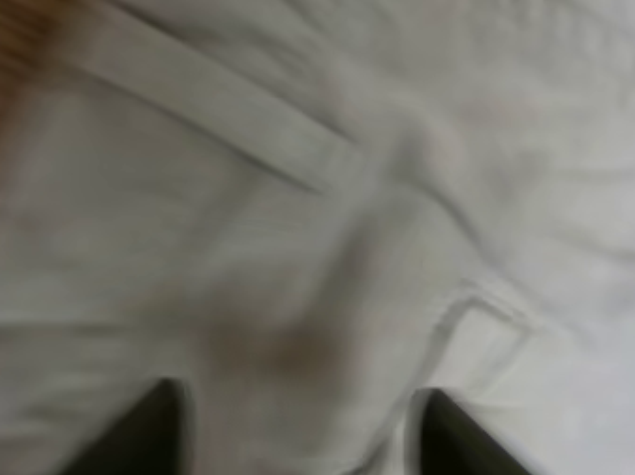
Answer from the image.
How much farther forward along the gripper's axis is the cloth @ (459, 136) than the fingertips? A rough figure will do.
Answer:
0.07m
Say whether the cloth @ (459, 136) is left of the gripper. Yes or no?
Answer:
No
